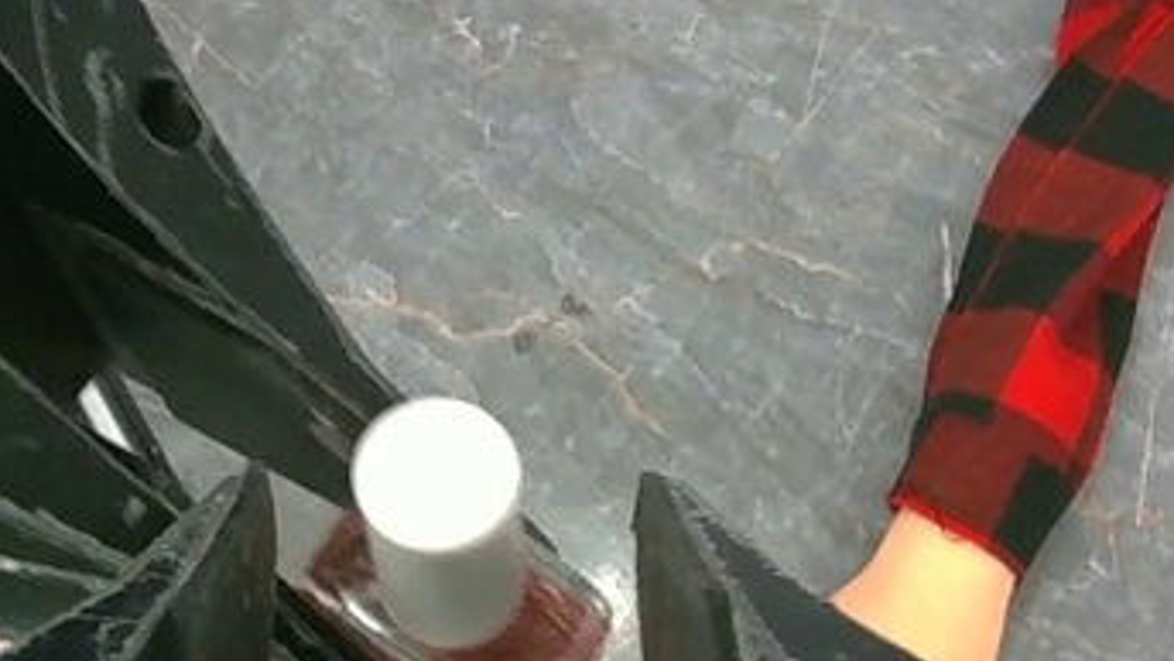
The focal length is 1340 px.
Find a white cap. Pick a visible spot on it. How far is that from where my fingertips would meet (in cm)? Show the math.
Where the fingertips would meet: at (455, 505), depth ≈ 14.9 cm
White cap: at (436, 477), depth ≈ 12.5 cm
Ahead = object depth - fingertip depth = 12.5 - 14.9 = -2.4 cm
Right of the fingertips ≈ -0.1 cm
Down from the fingertips ≈ -0.6 cm
Straight-line distance = sqrt(ahead^2 + right^2 + down^2) = sqrt((-2.4)^2 + (-0.1)^2 + (-0.6)^2) = 2.5 cm
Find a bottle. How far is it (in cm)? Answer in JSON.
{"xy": [474, 621], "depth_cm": 14.1}
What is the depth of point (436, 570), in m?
0.126
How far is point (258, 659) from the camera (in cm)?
13.2
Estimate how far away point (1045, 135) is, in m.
0.526
